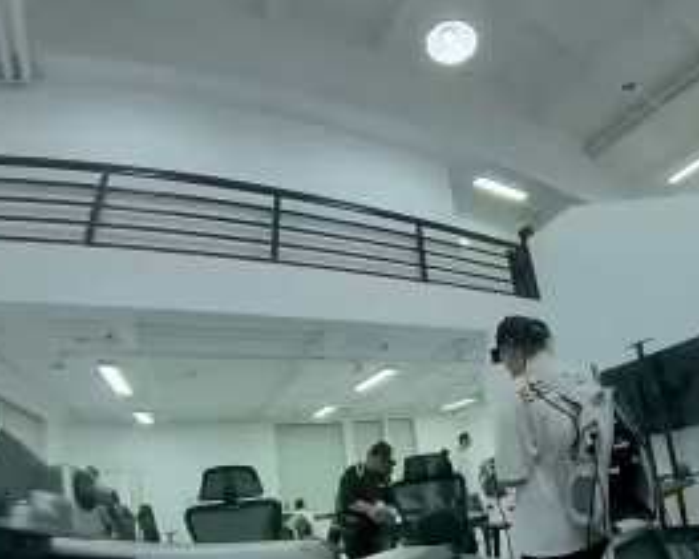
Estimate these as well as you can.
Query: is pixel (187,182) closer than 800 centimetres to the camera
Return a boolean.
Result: true
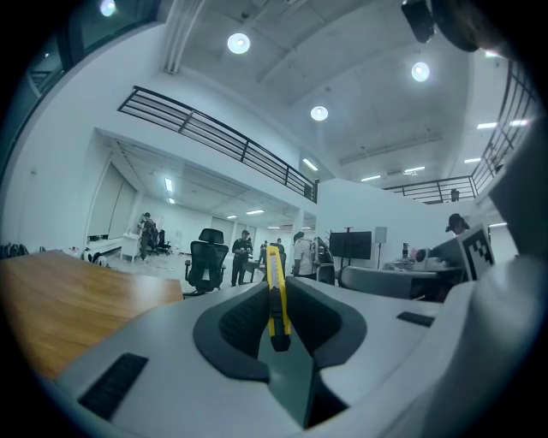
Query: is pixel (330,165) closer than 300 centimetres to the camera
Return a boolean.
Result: false
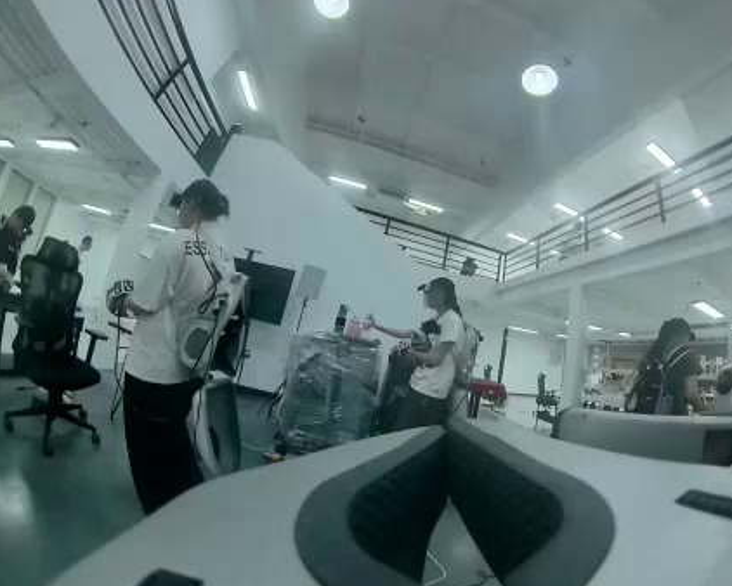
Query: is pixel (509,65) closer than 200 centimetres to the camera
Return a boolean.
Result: false
